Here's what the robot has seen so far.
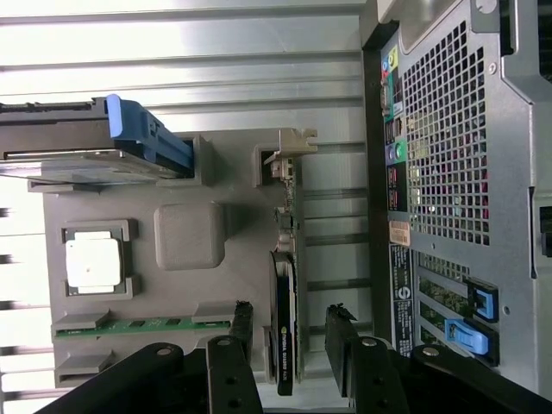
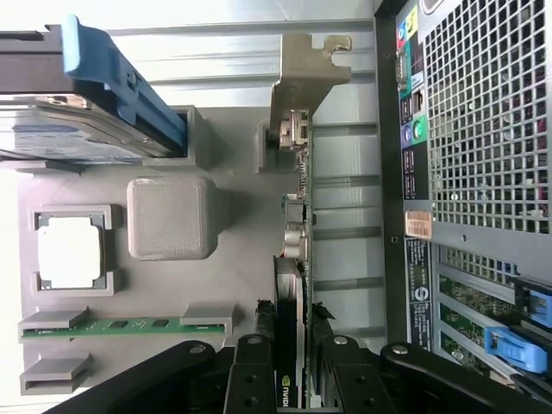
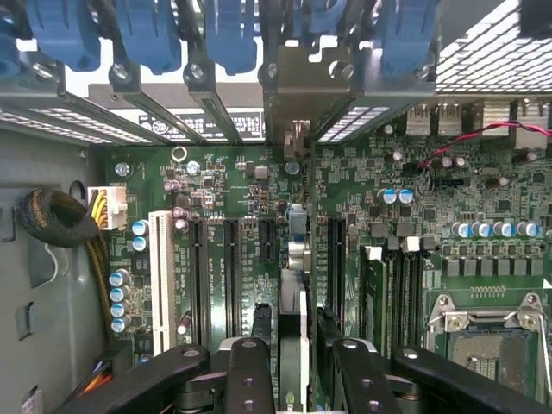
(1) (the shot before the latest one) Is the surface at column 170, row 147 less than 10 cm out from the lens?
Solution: no
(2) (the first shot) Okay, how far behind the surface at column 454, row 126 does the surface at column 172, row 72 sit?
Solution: by 11.2 cm
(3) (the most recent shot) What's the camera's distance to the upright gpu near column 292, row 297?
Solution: It's about 13.3 cm away.
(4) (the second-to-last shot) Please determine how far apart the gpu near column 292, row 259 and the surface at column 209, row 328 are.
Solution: I'd say 11.4 cm.
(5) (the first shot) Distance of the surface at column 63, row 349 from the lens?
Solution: I'd say 28.4 cm.
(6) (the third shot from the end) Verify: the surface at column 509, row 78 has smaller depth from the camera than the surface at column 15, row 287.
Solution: yes
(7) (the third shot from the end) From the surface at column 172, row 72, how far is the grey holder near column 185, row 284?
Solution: It's about 18.2 cm.
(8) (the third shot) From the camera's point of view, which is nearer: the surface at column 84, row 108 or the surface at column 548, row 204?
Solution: That's the surface at column 84, row 108.
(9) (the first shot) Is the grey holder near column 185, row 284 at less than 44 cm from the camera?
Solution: yes
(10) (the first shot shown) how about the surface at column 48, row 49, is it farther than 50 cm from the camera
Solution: no
